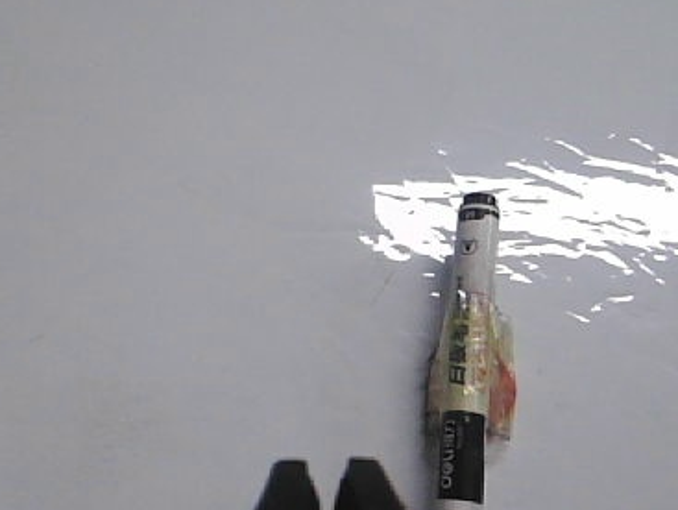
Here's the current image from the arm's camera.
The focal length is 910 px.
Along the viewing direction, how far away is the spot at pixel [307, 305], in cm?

Approx. 33.5 cm

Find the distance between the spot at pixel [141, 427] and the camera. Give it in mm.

Approx. 313 mm

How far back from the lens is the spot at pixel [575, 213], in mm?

Approx. 357 mm

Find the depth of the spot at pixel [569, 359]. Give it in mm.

Approx. 331 mm

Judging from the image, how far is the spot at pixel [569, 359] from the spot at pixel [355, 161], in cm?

Approx. 11.2 cm

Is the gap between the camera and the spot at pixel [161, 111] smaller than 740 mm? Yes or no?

Yes

